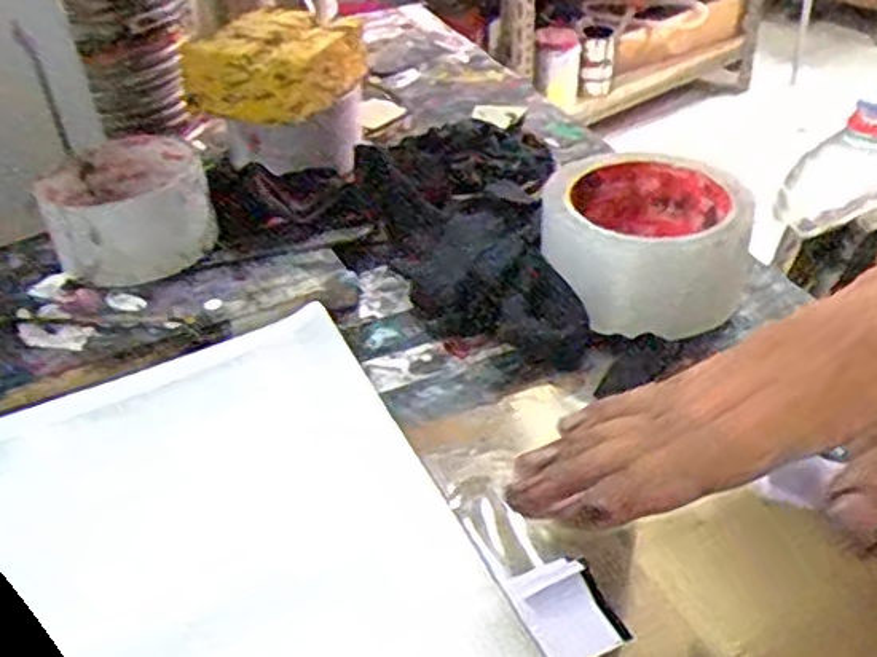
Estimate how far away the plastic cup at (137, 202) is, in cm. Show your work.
Edge pixels: (45, 228), (208, 181)
Real size ≈ 8.5 cm
Size in pixels = √((208 - 45)² + (228 - 181)²) = 170 px
Focal length ≈ 910 px
Depth = focal length · real size / size in pixels = 910 · 8.5 / 170 = 45.5 cm
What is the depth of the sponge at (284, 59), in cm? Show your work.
Edge pixels: (181, 73), (366, 60)
Real size ≈ 10.1 cm
Size in pixels = √((366 - 181)² + (73 - 60)²) = 185 px
Depth = focal length · real size / size in pixels = 910 · 10.1 / 185 = 49.7 cm
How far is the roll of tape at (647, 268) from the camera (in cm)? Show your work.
Edge pixels: (540, 243), (750, 243)
Real size ≈ 10.2 cm
Size in pixels = 750 - 540 = 210 px
Depth = focal length · real size / size in pixels = 910 · 10.2 / 210 = 44.2 cm
